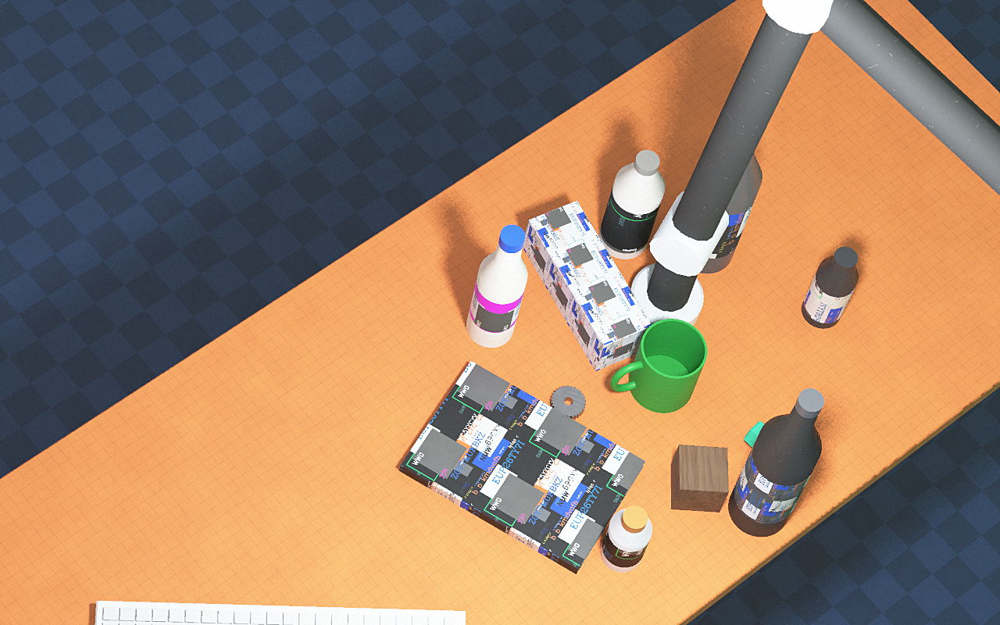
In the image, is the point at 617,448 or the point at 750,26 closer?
the point at 617,448

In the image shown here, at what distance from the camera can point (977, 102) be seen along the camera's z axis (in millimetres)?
3797

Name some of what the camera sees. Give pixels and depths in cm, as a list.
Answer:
- bottle (498,291): 340.6 cm
- book (523,466): 343.9 cm

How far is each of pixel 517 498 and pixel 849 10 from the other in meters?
0.807

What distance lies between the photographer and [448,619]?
3.332 m

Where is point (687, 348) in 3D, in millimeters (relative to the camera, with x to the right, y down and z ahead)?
(234, 45, 3511)

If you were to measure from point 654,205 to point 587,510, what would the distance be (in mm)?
392

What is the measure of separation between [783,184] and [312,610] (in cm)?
87.3

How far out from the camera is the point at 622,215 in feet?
11.571

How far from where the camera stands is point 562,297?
3541mm

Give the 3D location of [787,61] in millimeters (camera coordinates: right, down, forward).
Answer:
(308, -269, 3027)

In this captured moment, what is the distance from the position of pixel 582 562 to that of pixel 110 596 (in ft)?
1.845

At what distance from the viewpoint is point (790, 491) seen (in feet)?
10.951

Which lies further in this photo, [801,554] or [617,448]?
[801,554]

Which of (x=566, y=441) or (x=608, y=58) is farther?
(x=608, y=58)

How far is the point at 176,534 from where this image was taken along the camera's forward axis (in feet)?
11.025

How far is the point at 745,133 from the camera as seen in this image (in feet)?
10.376

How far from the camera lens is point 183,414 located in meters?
3.436
